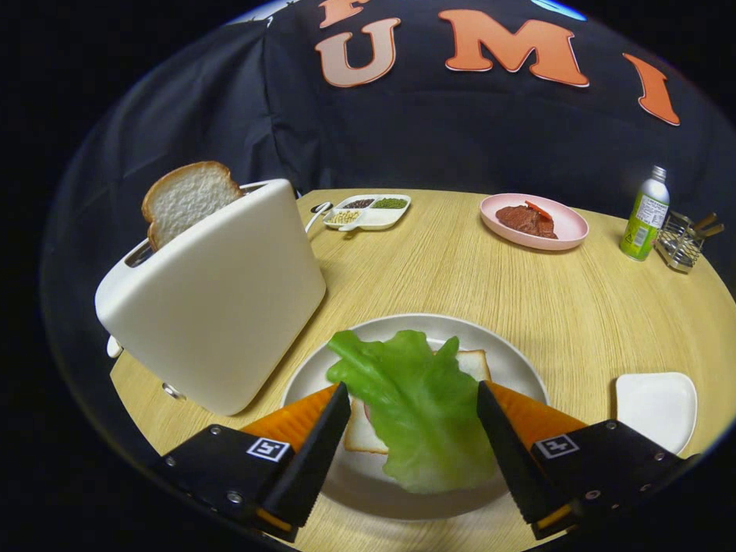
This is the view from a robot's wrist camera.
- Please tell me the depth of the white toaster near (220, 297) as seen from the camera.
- About 161 millimetres.
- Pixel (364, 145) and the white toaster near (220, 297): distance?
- About 758 millimetres.
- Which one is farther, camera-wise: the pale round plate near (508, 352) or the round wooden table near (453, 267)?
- The round wooden table.
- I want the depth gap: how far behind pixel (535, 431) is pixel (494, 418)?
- About 24 millimetres.
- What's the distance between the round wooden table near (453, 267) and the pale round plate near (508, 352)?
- About 178 millimetres.
